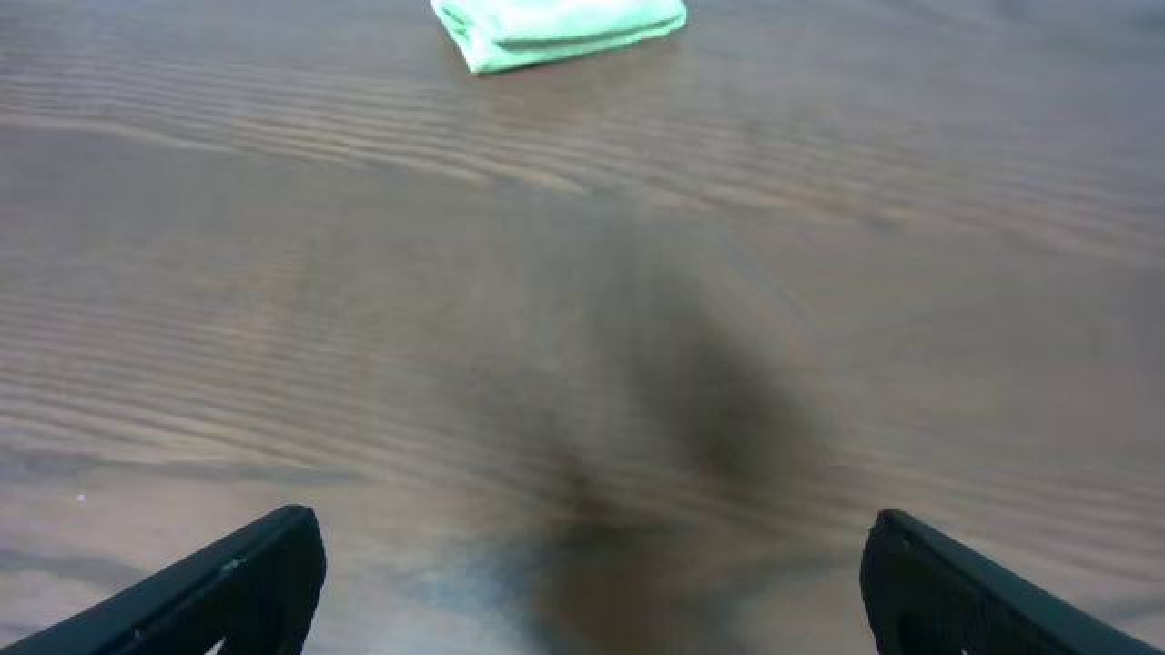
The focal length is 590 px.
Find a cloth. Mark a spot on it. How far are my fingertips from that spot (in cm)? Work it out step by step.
Where the fingertips would meet: pixel (582, 537), depth ≈ 9.5 cm
Cloth: pixel (512, 33), depth ≈ 37.4 cm
Ahead = object depth − fingertip depth = 37.4 − 9.5 = 27.9 cm
Right of the fingertips ≈ -4.8 cm
Down from the fingertips ≈ -22.1 cm
Straight-line distance = √(ahead² + right² + down²) = √(27.9² + (-4.8)² + (-22.1)²) = 35.9 cm
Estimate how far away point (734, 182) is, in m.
0.35
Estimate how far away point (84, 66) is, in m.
0.39
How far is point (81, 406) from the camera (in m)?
0.27
